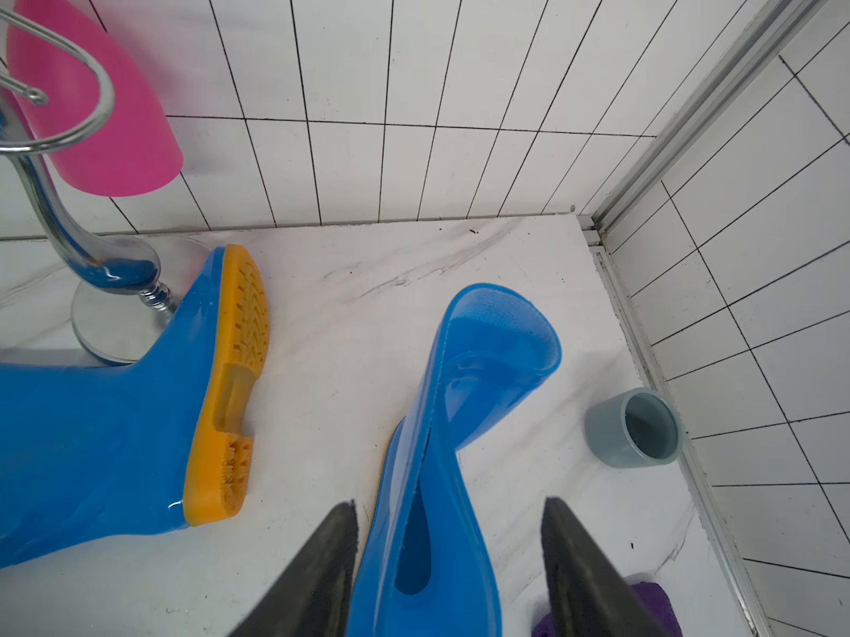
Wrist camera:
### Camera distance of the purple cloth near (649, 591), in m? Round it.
About 0.37 m.

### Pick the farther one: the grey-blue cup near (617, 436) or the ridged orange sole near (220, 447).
The grey-blue cup.

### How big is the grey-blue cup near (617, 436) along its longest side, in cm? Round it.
About 10 cm.

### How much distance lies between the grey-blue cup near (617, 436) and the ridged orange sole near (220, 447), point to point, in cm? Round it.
About 38 cm.

